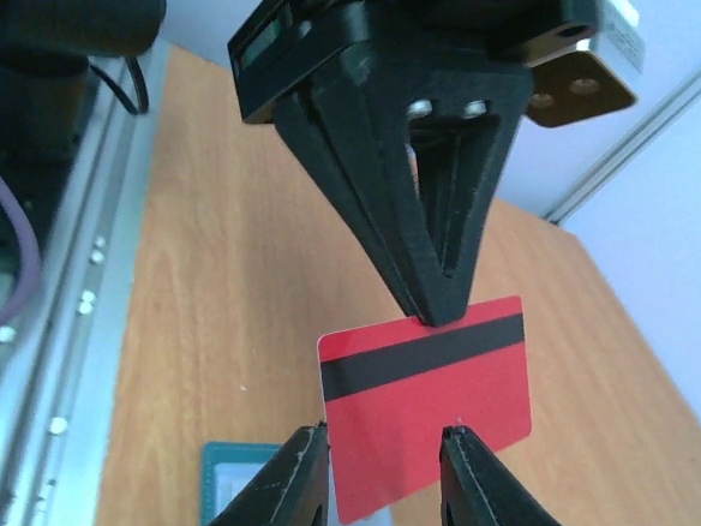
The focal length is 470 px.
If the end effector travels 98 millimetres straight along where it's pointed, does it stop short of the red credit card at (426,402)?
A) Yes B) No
B
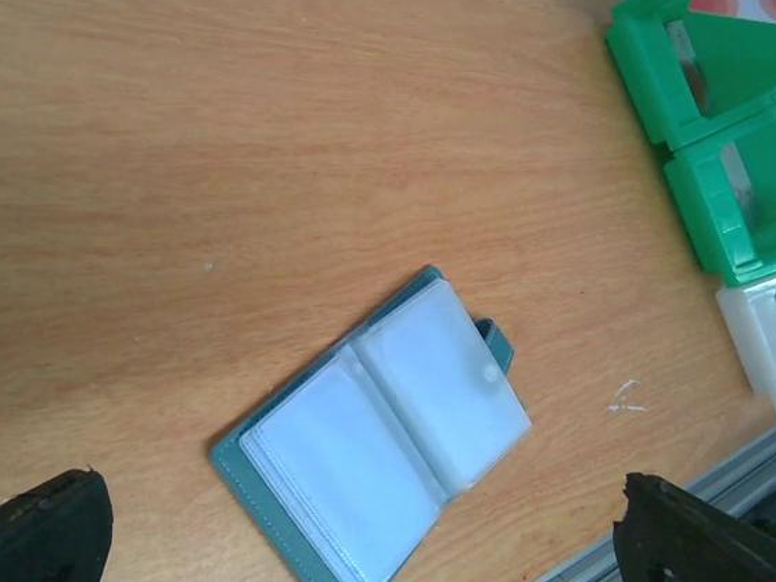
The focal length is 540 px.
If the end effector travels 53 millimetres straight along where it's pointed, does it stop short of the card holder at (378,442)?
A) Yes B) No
A
